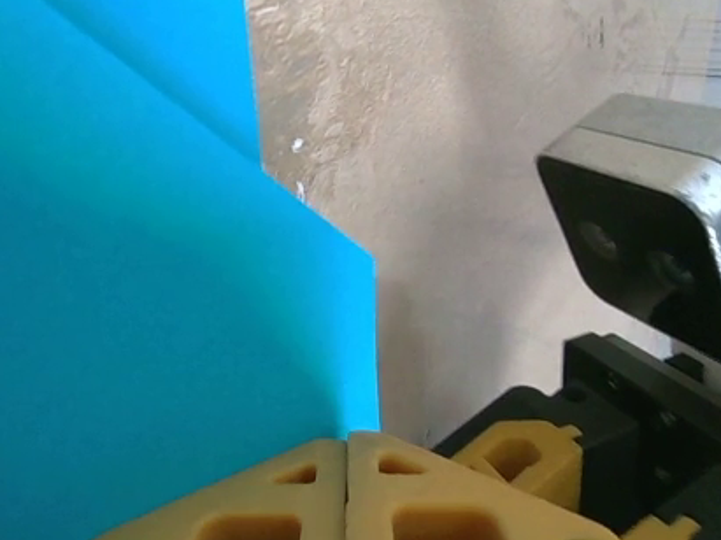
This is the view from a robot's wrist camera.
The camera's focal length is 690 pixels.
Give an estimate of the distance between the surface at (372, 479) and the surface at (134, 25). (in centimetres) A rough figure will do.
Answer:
5 centimetres
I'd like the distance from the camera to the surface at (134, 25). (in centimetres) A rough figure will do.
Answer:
6 centimetres
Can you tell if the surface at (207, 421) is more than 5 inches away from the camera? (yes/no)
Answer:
no
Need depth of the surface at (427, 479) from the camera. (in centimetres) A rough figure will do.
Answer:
8 centimetres
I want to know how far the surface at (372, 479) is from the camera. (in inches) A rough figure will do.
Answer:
3 inches
